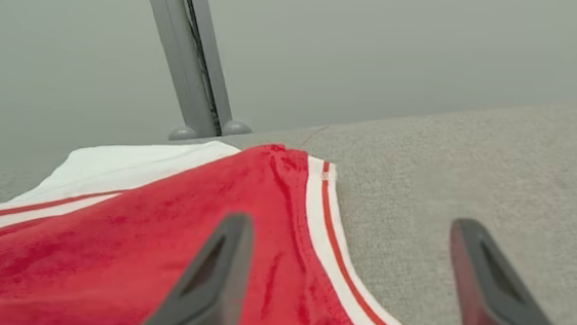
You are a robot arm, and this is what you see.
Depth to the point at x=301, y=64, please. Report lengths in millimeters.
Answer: 638
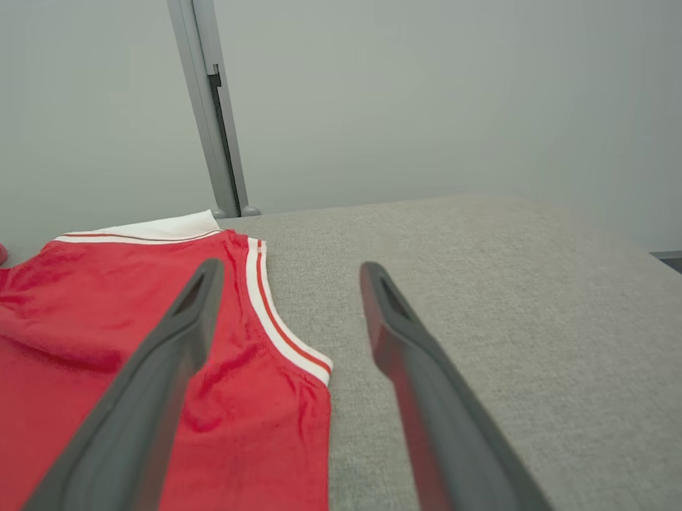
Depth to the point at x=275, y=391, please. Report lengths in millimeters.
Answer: 182
